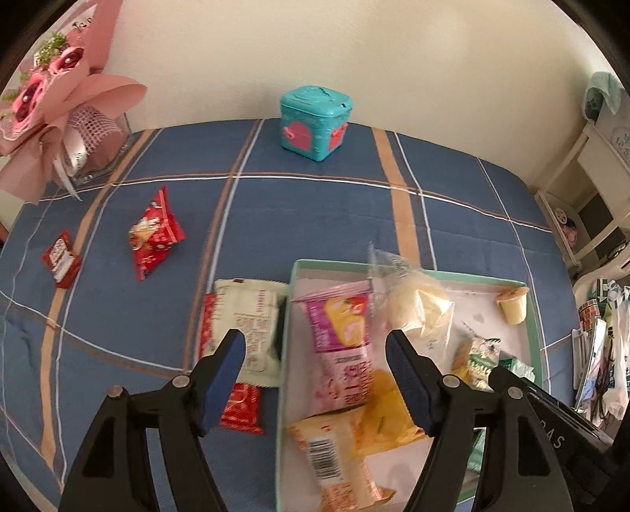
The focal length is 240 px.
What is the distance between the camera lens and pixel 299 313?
0.19m

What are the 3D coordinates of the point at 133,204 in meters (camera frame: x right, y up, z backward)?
(-0.237, 0.087, -0.245)

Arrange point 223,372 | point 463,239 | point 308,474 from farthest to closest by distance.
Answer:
point 463,239 > point 308,474 > point 223,372

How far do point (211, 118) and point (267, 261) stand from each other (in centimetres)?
31.7

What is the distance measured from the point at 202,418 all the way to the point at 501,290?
31.7 centimetres

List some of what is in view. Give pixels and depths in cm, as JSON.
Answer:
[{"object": "bagged bun", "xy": [417, 303], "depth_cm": 16.5}]

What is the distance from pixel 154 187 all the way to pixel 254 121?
0.20 m

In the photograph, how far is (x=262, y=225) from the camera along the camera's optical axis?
0.25 m

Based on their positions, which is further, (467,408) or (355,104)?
(355,104)

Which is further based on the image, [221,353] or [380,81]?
[380,81]

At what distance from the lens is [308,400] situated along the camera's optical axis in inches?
6.62

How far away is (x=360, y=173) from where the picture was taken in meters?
0.30

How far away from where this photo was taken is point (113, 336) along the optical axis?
0.580ft

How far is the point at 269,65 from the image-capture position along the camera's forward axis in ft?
0.89

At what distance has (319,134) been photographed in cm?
26.6

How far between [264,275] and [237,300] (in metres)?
0.04

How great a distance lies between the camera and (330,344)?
0.16 metres

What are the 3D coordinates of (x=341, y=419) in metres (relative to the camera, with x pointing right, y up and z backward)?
(0.020, -0.105, -0.147)
